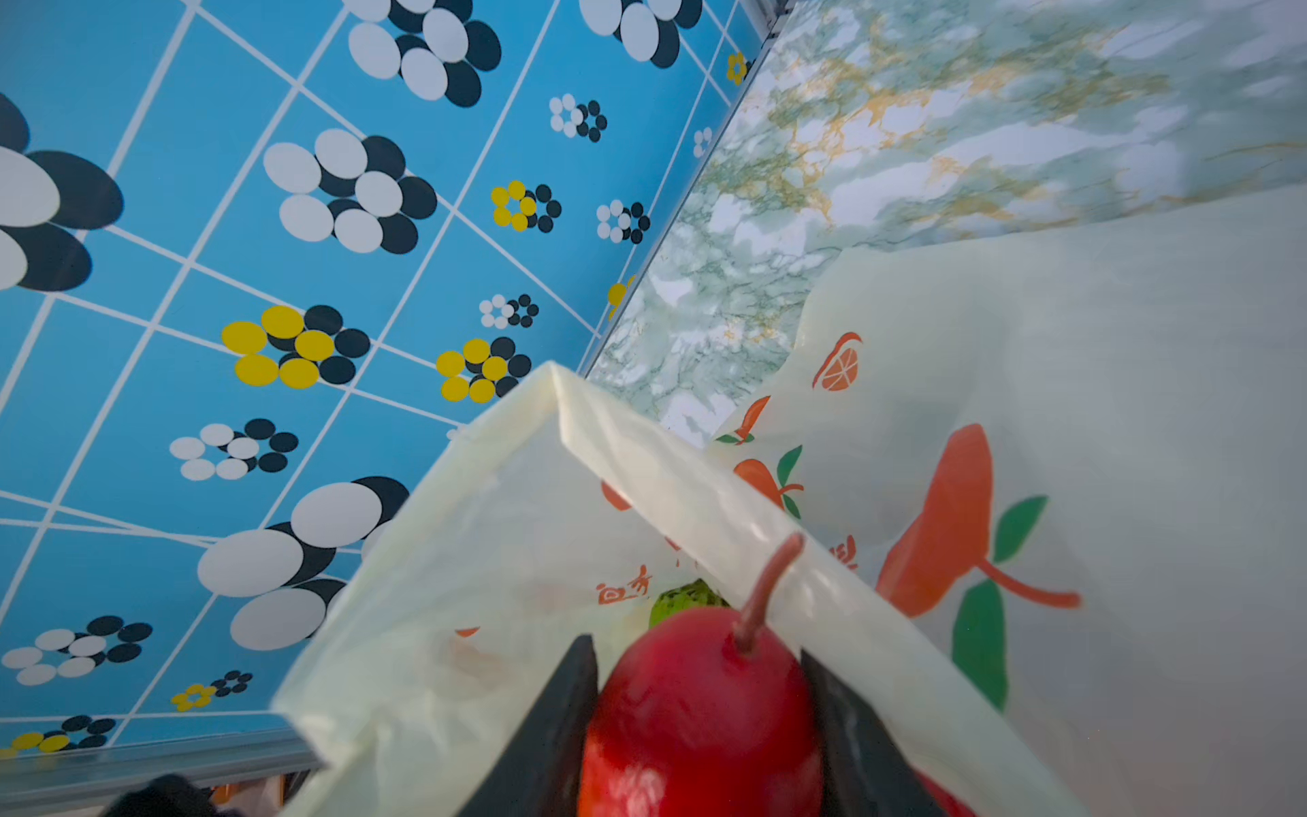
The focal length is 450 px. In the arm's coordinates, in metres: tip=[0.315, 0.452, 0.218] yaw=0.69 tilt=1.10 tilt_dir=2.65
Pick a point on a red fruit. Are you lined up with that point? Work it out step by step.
Red fruit: at (699, 713)
Going straight down, the gripper lands at: (685, 656)
Offset right in the picture ~ 0.016 m
Offset up in the picture ~ -0.008 m
Picture right, in the arm's axes = (cos(yaw), sin(yaw)) = (cos(0.69), sin(0.69)) = (0.771, 0.637)
Picture up, in the arm's axes = (-sin(yaw), cos(yaw)) = (-0.637, 0.771)
Move = offset right * picture right + offset up * picture up = 0.016 * (0.771, 0.637) + (-0.008) * (-0.637, 0.771) = (0.017, 0.004) m
Goal = tip + move = (0.315, 0.452) + (0.017, 0.004) = (0.332, 0.456) m
Distance to move = sqrt(0.017**2 + 0.004**2) = 0.017 m
Lined up (within 0.02 m)? 0.017 < 0.02, so yes
